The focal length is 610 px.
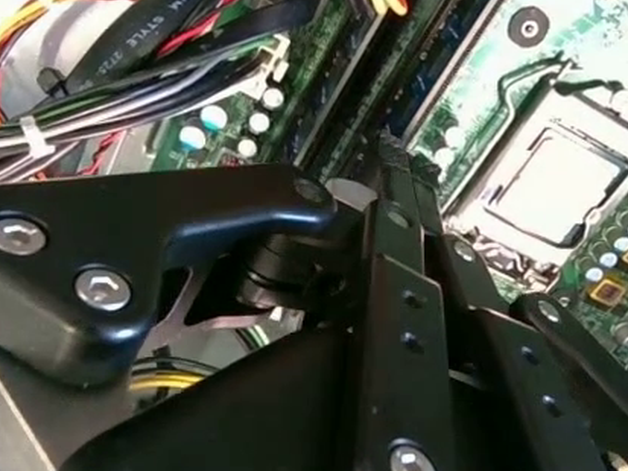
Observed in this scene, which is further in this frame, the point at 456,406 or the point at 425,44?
the point at 425,44

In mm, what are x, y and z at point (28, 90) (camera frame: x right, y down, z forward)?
(-92, -47, 198)

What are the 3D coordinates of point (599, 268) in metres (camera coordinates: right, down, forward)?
(0.102, 0.012, 0.210)

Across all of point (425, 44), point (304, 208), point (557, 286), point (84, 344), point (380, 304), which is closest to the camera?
point (84, 344)

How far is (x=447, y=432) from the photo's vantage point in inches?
2.76

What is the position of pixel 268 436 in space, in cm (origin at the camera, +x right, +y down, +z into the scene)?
(-0.5, 2.2, 6.8)

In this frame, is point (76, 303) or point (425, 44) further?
point (425, 44)

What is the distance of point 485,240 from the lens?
0.204 meters

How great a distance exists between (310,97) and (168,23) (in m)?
0.064

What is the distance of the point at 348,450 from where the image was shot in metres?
0.064

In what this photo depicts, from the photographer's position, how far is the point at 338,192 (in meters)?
0.130

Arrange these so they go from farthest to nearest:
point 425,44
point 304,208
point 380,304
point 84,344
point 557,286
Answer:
1. point 557,286
2. point 425,44
3. point 304,208
4. point 380,304
5. point 84,344

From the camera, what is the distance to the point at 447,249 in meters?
0.122

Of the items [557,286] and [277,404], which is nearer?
[277,404]

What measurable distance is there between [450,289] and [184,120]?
10.7cm

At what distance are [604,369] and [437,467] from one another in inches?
2.25

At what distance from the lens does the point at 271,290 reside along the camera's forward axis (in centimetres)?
11.0

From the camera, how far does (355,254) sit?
4.34 inches

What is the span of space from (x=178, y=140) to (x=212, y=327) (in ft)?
0.322

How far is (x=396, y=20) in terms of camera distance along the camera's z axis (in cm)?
16.5

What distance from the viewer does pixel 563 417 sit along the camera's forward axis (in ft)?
0.262

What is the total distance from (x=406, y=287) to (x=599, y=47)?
12.1cm

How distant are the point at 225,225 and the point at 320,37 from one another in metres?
0.088
